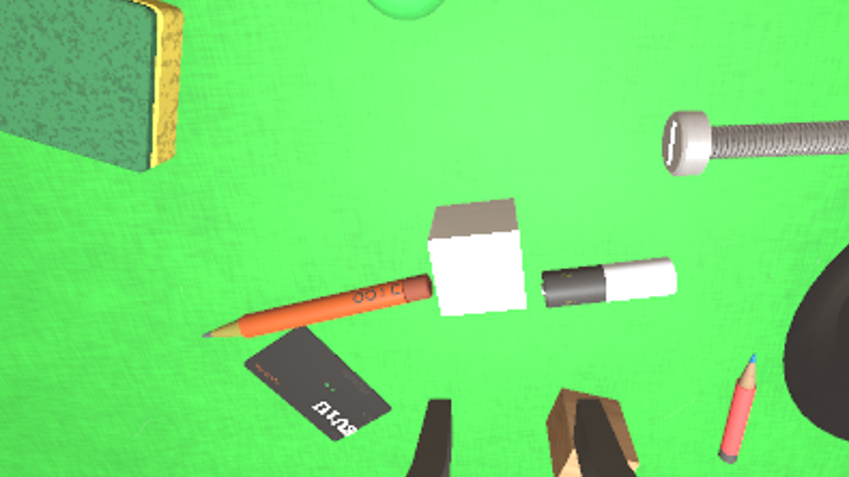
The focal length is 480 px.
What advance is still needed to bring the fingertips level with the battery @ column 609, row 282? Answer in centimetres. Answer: That'd be 11.7 centimetres.
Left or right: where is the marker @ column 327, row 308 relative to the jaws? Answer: My answer: left.
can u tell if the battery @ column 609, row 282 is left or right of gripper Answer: The battery @ column 609, row 282? right.
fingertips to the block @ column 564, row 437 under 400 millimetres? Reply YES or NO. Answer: YES
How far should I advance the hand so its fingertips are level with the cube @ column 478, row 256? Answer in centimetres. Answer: Around 9.4 centimetres to go.
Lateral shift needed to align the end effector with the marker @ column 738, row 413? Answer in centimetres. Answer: 15.6 centimetres to the right, more or less.
